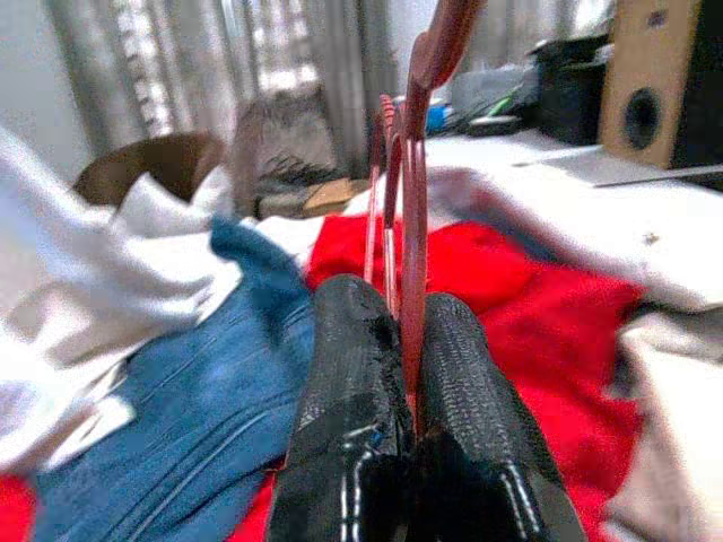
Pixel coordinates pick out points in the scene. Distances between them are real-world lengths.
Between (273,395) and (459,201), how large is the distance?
7.28 inches

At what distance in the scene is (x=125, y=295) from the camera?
1.029ft

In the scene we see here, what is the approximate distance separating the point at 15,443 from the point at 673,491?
343 mm

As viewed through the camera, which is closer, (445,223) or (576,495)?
(576,495)

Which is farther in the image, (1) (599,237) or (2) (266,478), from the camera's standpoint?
(1) (599,237)

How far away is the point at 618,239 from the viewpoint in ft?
0.872

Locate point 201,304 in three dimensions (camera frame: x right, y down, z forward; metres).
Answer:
(-0.117, 0.025, 0.325)

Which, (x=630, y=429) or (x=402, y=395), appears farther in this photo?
(x=630, y=429)

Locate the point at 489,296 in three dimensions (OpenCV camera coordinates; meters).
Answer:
(0.075, 0.017, 0.278)

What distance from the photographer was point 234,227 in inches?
11.94

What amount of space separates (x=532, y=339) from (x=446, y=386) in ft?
0.707

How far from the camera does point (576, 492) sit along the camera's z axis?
0.723 feet

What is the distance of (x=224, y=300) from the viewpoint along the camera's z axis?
314 millimetres

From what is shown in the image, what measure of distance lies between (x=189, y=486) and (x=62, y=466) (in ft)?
0.464

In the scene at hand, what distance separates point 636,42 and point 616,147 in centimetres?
19.4

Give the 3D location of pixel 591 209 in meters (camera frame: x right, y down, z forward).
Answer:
(0.138, -0.037, 0.281)

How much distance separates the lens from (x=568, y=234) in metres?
0.276

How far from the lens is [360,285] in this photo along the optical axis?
0.084 m

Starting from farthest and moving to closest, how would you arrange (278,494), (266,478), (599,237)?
(599,237)
(266,478)
(278,494)

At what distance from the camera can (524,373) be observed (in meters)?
0.257

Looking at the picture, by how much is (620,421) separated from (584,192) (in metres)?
0.142

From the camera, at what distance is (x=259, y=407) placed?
8.07 inches

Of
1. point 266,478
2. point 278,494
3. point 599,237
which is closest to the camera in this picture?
point 278,494
